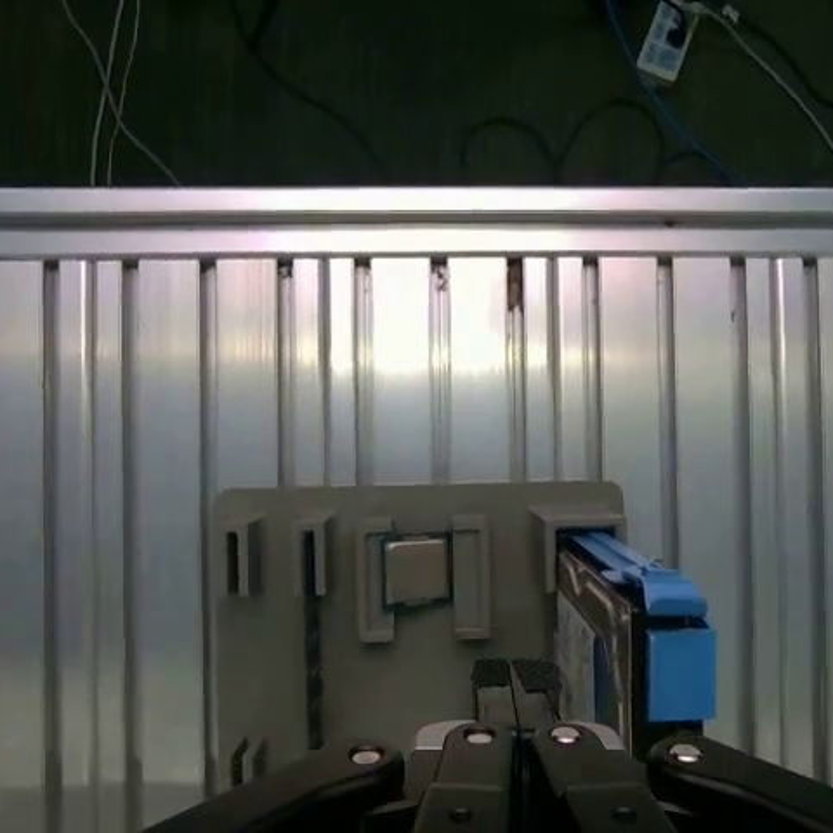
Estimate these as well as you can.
From the camera's view, the disk is not on which side of the small square silver chip at pixel (x=417, y=571): left or right?
1. right
2. left
2
Suppose the robot wants the disk dead centre in its view. Should it rotate the camera left or right?
1. right
2. left
1
Moving straight from the camera at a steady speed, which of the disk or the small square silver chip at pixel (x=417, y=571) would be reached later?
1. the disk
2. the small square silver chip
2
